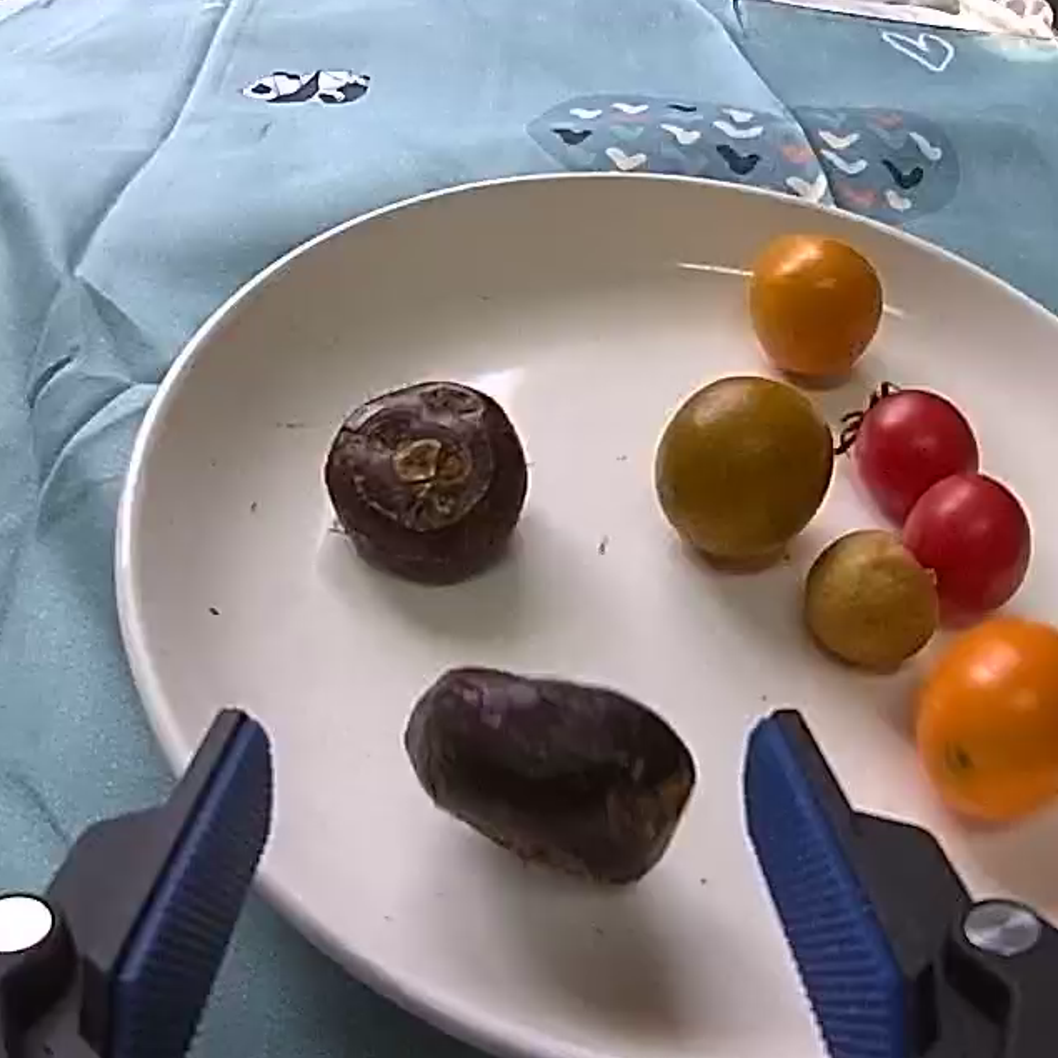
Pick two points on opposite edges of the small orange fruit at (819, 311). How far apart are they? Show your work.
Actual span ≈ 3.9 cm
Edge pixels: (749, 265), (869, 345)
Span in pixels = √((869 − 749)² + (345 − 265)²) = 144 px
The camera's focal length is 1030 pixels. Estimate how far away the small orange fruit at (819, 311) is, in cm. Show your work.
Depth = focal length × actual span ÷ span in pixels = 1030 × 3.9 ÷ 144 = 27.9 cm
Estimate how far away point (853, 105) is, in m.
0.389
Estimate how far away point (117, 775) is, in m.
0.178
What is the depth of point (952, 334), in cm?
27.7
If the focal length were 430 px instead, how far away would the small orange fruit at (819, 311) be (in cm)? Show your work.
Depth = focal length × actual span ÷ span in pixels = 430 × 3.9 ÷ 144 = 11.6 cm
